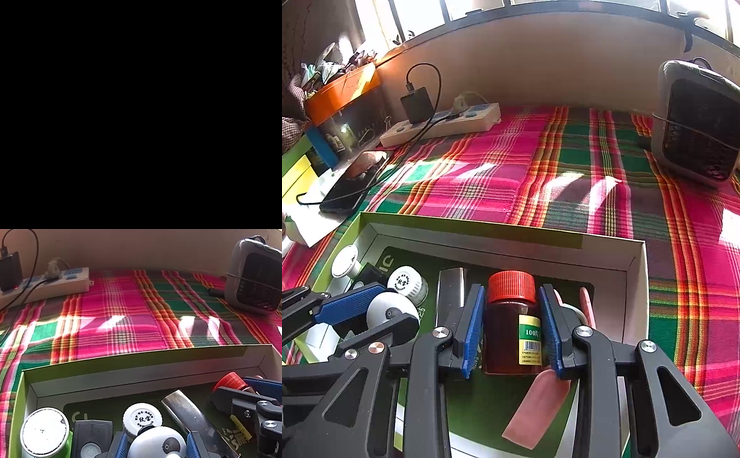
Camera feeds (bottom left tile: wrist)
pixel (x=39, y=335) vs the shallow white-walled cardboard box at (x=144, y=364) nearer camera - The shallow white-walled cardboard box at (x=144, y=364)
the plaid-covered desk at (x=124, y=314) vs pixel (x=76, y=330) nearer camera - Pixel (x=76, y=330)
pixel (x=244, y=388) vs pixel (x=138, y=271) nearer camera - Pixel (x=244, y=388)
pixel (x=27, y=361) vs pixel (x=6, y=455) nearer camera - Pixel (x=6, y=455)
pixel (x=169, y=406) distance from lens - 14 centimetres
